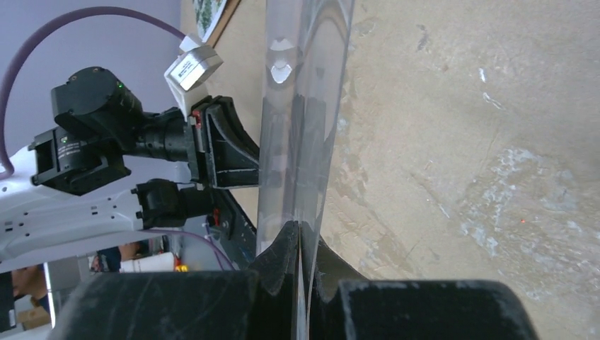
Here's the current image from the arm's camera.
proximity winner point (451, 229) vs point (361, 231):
point (451, 229)
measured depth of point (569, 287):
176 millimetres
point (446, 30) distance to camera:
213 millimetres
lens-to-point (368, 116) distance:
280 millimetres
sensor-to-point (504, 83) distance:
189 millimetres
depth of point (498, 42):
188 millimetres
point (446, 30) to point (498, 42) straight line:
37 millimetres
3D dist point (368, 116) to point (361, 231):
114 millimetres
